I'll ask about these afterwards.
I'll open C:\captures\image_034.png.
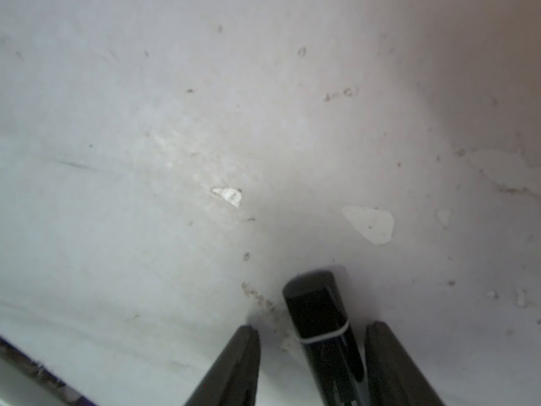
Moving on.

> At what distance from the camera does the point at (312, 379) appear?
10.3 cm.
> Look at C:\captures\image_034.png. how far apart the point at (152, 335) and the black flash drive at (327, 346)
6.4 cm.
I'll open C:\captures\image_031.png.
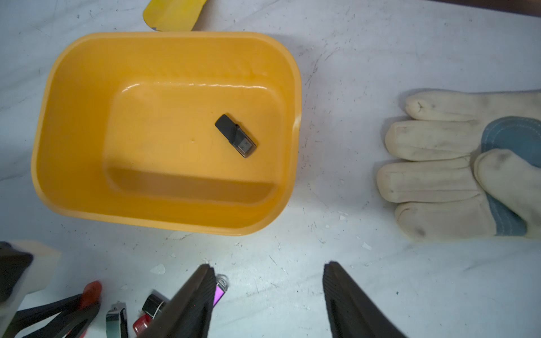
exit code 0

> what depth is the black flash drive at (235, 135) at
21.6 cm.
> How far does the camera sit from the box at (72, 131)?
20.2 cm.
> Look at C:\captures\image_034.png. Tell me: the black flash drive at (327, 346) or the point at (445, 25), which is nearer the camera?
The point at (445, 25).
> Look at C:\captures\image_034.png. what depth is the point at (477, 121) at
7.0 cm.
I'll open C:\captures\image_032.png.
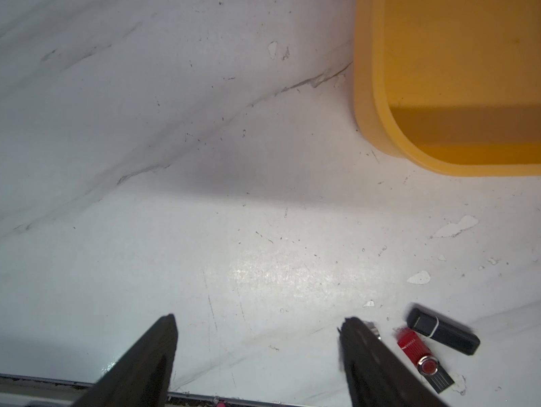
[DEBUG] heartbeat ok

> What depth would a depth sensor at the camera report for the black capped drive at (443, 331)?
19.2 cm.
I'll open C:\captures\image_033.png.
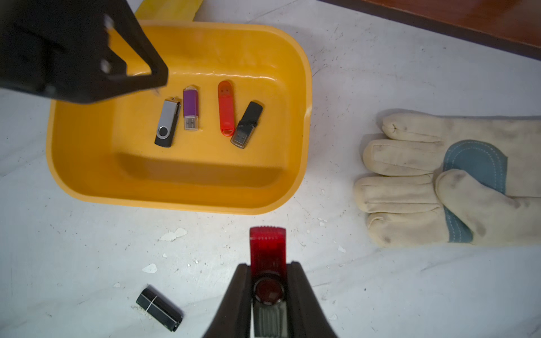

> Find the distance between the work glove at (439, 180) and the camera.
21.0 cm.
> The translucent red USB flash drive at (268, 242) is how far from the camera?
8.6 cm.
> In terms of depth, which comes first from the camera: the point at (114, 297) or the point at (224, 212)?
The point at (224, 212).
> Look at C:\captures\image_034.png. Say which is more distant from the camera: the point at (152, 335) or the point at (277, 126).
The point at (152, 335).
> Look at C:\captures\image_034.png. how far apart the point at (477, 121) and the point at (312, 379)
9.9 cm.
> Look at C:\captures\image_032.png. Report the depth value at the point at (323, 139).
18.1 cm.
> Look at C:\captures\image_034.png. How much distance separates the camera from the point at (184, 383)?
11.3 cm.
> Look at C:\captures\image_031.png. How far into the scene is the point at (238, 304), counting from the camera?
20.7 cm.
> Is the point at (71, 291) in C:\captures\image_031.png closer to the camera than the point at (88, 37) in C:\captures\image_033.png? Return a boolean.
False
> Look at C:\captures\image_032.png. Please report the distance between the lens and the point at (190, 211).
19.2 cm.
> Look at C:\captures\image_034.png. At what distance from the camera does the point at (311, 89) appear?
7.6 cm.
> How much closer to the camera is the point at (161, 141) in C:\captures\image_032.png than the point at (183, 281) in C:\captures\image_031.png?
3.3 cm.
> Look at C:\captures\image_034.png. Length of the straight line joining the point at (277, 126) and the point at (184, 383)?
9.7 cm.
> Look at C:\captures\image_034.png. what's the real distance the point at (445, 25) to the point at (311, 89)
4.0 cm.
